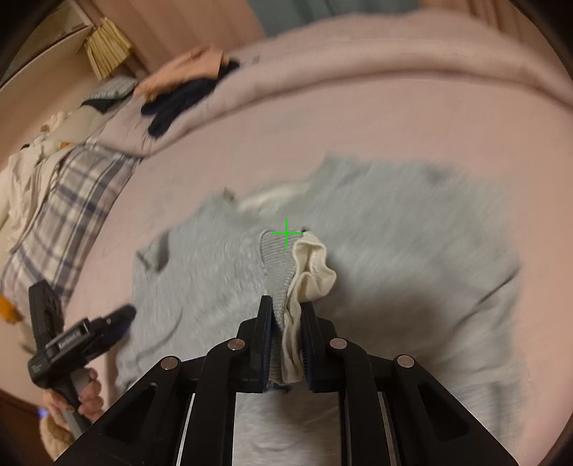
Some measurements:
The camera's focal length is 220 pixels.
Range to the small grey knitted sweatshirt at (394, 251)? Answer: Approx. 132 mm
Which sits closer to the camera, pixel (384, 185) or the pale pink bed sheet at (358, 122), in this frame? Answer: Pixel (384, 185)
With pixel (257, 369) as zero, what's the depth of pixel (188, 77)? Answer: Approx. 296 mm
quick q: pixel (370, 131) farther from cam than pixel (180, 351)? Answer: Yep
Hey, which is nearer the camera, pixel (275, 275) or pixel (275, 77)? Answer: Pixel (275, 275)
